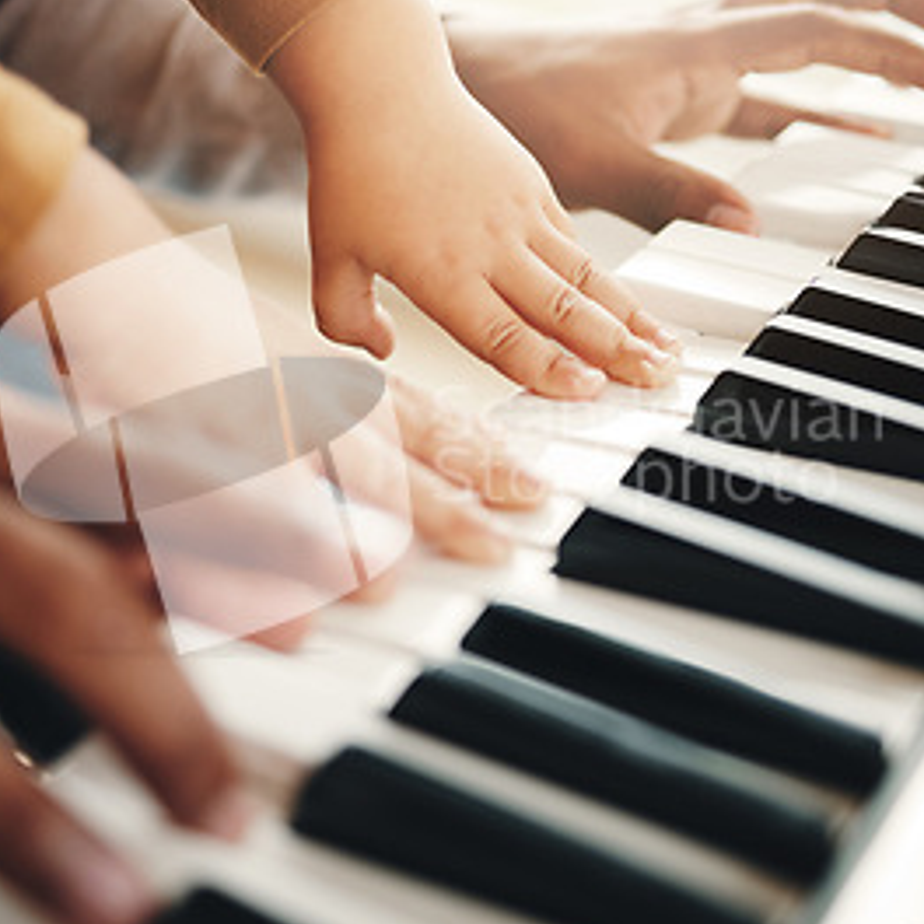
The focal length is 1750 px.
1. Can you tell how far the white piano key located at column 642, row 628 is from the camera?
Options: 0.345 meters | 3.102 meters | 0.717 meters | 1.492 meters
0.345 meters
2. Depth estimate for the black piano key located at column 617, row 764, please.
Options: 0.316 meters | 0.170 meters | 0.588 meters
0.316 meters
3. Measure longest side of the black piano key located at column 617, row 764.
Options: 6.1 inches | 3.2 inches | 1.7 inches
3.2 inches
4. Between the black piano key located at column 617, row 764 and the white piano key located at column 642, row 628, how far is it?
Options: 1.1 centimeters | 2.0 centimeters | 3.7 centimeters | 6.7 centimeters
3.7 centimeters
